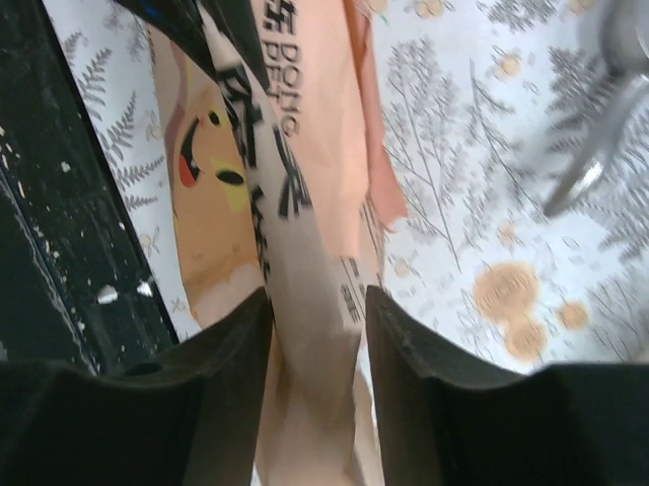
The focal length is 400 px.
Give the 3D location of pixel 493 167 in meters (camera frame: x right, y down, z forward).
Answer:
(0.113, -0.054, 0.267)

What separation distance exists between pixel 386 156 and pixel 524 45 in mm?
112

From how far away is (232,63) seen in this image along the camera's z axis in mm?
102

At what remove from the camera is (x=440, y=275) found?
28.1 centimetres

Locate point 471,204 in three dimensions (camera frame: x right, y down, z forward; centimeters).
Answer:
(10.0, -3.0, 27.1)

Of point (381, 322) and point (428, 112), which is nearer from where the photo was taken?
point (381, 322)

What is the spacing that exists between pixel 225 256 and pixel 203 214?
2.2 cm

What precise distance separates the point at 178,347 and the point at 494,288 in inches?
9.74

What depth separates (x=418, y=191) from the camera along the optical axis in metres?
0.269

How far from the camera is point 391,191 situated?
266mm

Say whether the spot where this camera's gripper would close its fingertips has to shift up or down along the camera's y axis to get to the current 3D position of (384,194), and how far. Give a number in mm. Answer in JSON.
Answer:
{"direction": "up", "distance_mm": 54}

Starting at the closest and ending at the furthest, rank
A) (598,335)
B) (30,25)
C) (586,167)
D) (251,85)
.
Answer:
(251,85)
(586,167)
(30,25)
(598,335)

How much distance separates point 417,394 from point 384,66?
23.2 cm

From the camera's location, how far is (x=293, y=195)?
115 mm

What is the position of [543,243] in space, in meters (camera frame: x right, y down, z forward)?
(0.153, -0.003, 0.277)

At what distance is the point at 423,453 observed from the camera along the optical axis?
0.223 feet

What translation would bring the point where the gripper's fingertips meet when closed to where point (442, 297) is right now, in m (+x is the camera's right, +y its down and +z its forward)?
(0.085, 0.016, 0.135)

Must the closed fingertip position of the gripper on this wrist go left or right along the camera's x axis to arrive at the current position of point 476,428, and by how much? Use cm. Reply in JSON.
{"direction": "right", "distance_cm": 2.1}

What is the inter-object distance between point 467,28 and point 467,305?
18.4 cm

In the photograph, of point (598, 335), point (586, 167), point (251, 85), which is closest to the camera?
point (251, 85)

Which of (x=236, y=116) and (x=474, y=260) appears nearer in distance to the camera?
(x=236, y=116)

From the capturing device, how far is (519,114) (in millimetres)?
260

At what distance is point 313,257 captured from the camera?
0.120 m

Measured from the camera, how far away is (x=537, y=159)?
266 millimetres

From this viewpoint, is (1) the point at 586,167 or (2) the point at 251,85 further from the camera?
(1) the point at 586,167

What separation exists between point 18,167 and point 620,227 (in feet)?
1.357

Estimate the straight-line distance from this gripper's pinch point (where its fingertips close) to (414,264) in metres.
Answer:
0.145
